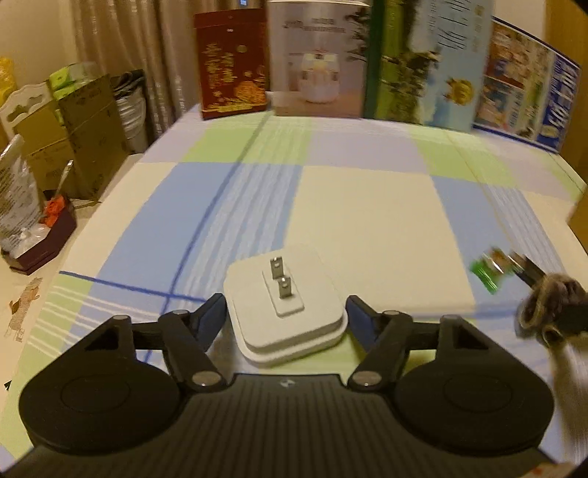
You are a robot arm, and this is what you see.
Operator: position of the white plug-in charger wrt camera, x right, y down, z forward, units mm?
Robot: (4, 47, 127)
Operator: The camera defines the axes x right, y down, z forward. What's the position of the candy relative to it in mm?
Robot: (159, 31, 171)
